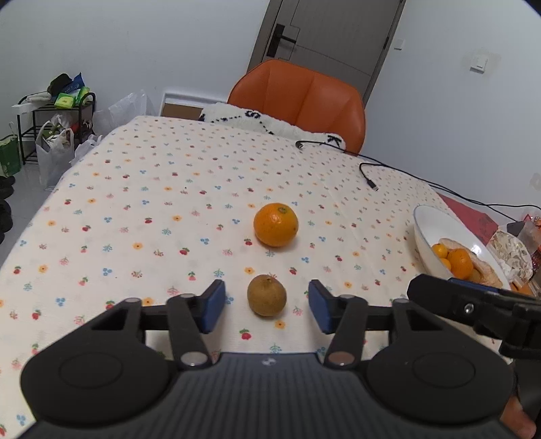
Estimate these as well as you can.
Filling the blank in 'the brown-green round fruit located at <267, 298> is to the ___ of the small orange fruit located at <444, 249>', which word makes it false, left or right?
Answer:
Right
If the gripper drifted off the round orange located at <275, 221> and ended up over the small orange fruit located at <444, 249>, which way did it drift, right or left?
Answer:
Right
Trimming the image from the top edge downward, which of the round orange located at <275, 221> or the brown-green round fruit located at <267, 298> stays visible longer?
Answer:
The brown-green round fruit
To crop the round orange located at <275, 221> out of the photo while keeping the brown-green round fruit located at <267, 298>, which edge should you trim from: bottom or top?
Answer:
Top
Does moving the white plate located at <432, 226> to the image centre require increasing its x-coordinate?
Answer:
No
